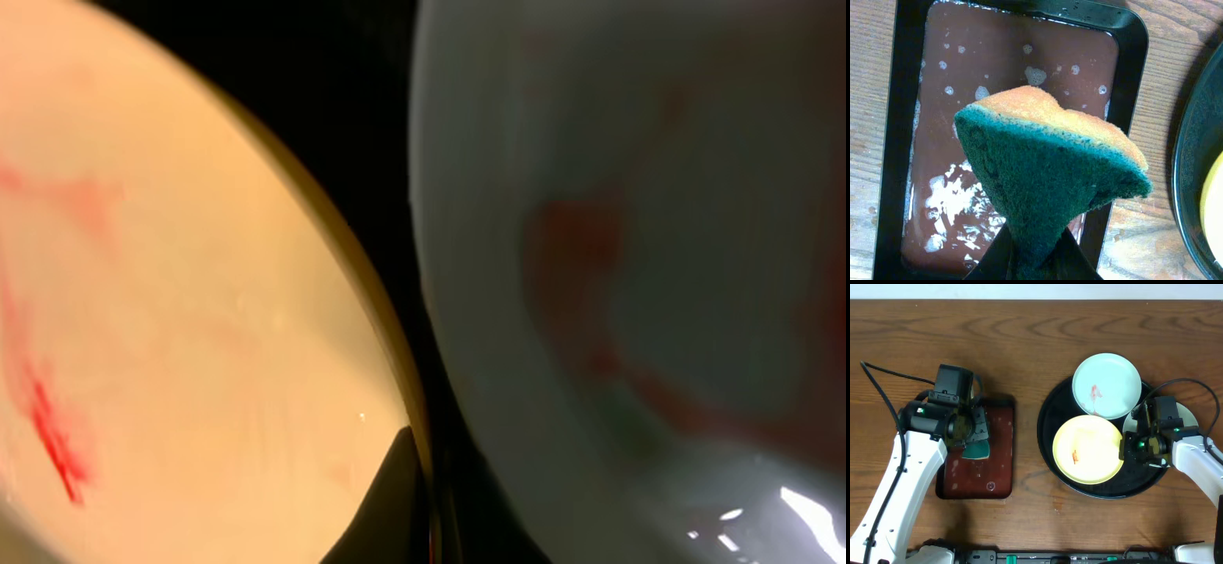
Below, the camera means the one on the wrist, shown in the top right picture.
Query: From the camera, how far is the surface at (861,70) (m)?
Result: 0.212 m
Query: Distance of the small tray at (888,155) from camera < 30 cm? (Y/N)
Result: Y
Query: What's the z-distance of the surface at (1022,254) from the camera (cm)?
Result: 7.8 cm
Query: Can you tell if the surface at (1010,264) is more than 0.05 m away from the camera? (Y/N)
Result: Y
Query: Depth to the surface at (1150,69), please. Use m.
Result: 0.239 m
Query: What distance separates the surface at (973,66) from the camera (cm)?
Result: 21.9 cm
